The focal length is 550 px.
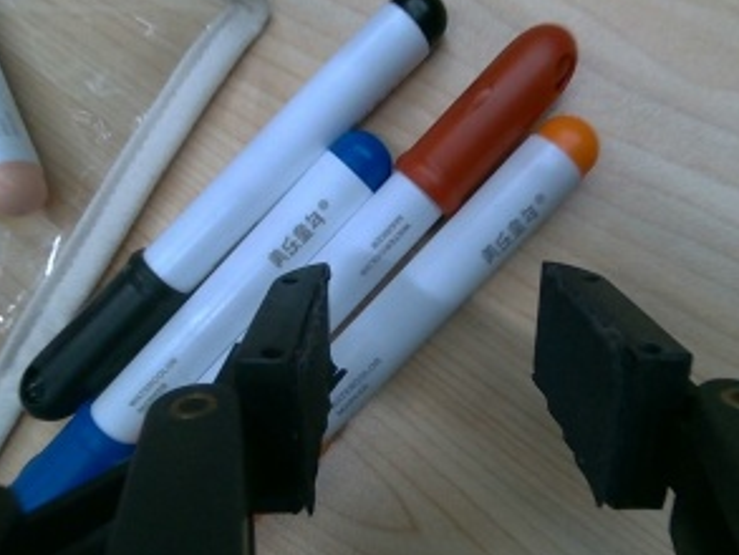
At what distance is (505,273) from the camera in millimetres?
128

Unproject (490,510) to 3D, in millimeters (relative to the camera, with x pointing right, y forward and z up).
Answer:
(28, 125, -53)

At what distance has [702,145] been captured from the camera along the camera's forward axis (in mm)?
122

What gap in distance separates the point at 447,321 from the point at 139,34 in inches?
4.36

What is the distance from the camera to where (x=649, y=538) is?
0.12 metres

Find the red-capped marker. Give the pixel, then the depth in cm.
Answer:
(485,104), 11.6 cm

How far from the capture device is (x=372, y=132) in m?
0.13

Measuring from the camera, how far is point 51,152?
0.15 metres

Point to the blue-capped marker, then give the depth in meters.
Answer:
(271, 256), 0.122 meters

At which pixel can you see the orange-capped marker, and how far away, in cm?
(460, 256), 11.5 cm

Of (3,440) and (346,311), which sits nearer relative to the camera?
(346,311)

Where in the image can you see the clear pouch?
(145,155)

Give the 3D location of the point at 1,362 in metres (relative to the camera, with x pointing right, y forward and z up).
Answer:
(-0.092, 0.140, -0.021)

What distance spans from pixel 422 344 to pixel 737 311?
2.78 inches

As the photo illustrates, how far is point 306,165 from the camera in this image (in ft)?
0.41

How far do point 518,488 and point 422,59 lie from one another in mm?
102

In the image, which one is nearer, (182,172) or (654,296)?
(654,296)

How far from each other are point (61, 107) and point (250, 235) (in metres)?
0.07

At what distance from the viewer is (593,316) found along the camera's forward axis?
77 millimetres

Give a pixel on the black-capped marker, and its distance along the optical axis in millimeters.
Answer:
(283, 155), 124 millimeters

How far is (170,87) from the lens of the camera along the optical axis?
13.8cm
